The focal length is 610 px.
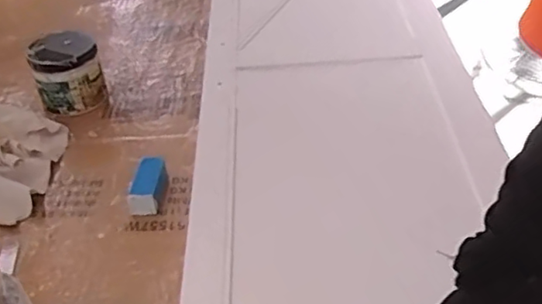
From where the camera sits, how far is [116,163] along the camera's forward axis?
64.2 centimetres

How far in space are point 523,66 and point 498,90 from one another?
95mm

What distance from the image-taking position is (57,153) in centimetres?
64.6

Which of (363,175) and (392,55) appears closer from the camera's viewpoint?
(363,175)

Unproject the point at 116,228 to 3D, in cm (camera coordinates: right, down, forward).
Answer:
(-14.4, 7.1, 55.9)

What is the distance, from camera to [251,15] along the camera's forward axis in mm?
861

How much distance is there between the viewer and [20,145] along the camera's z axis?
2.022ft

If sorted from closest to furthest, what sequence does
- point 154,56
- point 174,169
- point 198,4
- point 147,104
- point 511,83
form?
point 174,169 < point 147,104 < point 154,56 < point 198,4 < point 511,83

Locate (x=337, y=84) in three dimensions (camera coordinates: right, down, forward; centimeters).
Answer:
(7.5, -7.6, 73.1)

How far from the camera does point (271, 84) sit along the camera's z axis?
0.726 metres

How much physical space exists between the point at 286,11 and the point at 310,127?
250 millimetres

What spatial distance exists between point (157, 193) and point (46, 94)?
23.2 cm

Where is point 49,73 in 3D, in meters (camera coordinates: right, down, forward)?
(-0.247, -0.090, 0.672)

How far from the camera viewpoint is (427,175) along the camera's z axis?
0.668 metres

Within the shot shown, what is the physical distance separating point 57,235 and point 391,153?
14.02 inches

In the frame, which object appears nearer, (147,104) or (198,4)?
(147,104)

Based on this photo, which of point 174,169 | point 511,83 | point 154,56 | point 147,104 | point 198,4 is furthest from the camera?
point 511,83

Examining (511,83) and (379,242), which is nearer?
(379,242)

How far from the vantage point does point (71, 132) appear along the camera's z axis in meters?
0.684

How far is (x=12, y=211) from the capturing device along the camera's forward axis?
1.894 feet

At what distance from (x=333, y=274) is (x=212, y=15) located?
422 mm

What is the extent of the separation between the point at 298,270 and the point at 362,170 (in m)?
0.130

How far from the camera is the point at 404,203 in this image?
0.659 m
